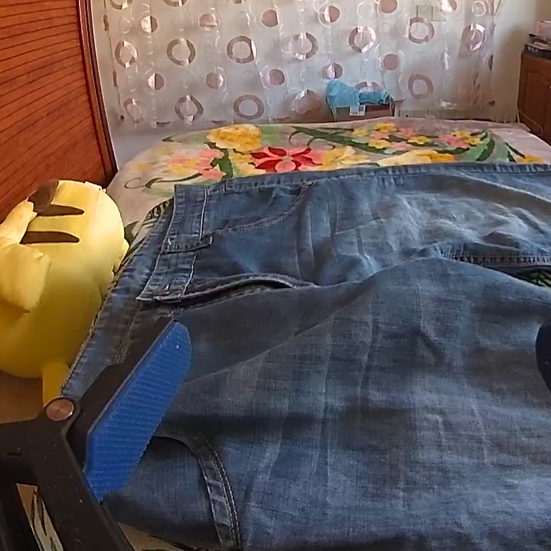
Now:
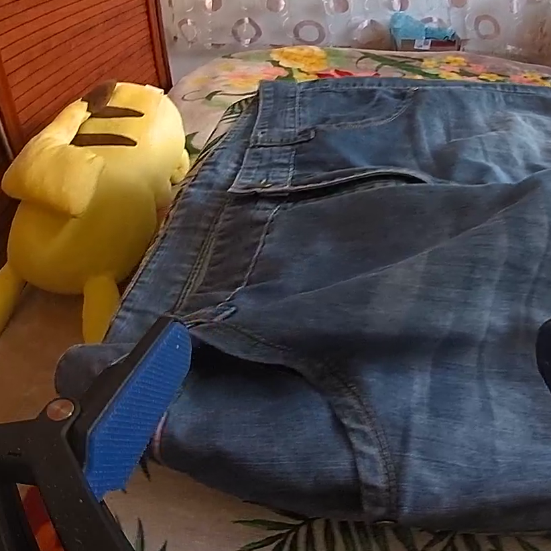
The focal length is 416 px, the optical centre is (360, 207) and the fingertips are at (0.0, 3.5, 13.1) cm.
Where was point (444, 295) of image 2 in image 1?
[278, 385]
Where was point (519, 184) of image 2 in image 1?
[360, 284]
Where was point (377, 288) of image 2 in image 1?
[225, 382]
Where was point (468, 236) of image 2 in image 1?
[303, 336]
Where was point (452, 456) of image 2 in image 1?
[285, 507]
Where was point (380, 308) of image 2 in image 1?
[228, 397]
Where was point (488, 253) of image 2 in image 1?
[315, 351]
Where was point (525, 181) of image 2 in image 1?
[367, 280]
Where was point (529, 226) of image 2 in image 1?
[355, 325]
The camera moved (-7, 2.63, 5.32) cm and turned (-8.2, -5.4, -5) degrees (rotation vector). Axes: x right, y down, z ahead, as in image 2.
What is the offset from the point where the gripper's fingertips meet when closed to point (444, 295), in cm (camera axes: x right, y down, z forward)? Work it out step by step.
Match in image 1: (278, 385)
Lens distortion: too large to triangulate
Estimated depth ≈ 18.6 cm
Right of the camera ≈ 3.9 cm
Down from the camera ≈ 4.0 cm
Offset = (right, down, depth) − fingertips = (3.9, 4.0, 18.6) − (0.0, 3.5, 13.1) = (3.9, 0.5, 5.5) cm
Between the fingers? no
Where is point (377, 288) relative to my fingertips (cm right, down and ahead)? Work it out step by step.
Match in image 1: (225, 382)
Lens distortion: too large to triangulate
Estimated depth ≈ 18.0 cm
Right of the camera = (x − centre x) × depth ÷ focal length = (377 − 360) × 18.0 ÷ 416 = 0.7 cm
Down from the camera = (y − centre y) × depth ÷ focal length = (288 − 207) × 18.0 ÷ 416 = 3.5 cm
Offset = (right, down, depth) − fingertips = (0.7, 3.5, 18.0) − (0.0, 3.5, 13.1) = (0.7, 0.0, 4.9) cm
Between the fingers? no
